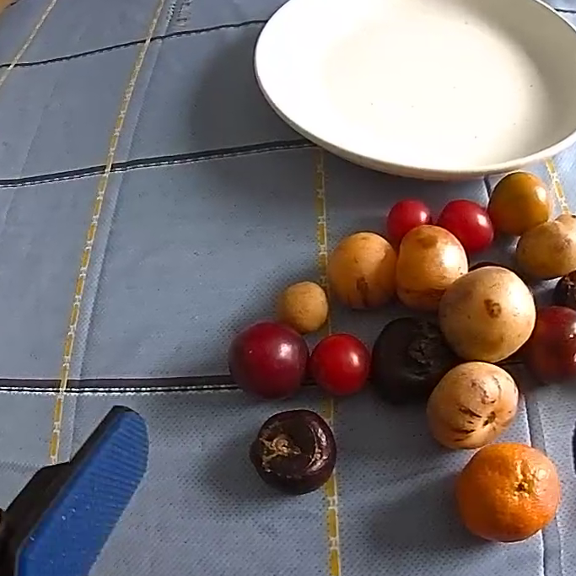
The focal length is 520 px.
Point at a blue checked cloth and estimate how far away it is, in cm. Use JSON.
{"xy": [114, 235], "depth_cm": 31.5}
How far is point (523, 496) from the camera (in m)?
0.196
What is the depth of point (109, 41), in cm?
43.3
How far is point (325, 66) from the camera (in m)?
0.380
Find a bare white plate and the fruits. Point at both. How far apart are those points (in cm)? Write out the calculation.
Bare white plate: pixel (569, 109), depth ≈ 33.7 cm
Fruits: pixel (451, 336), depth ≈ 24.0 cm
Gap in the image plane ≈ 18.1 cm
Depth gap = 33.7 - 24.0 = 9.7 cm
Distance = √(gap in the image plane² + depth gap²) = √(18.1² + 9.7²) = 20.5 cm
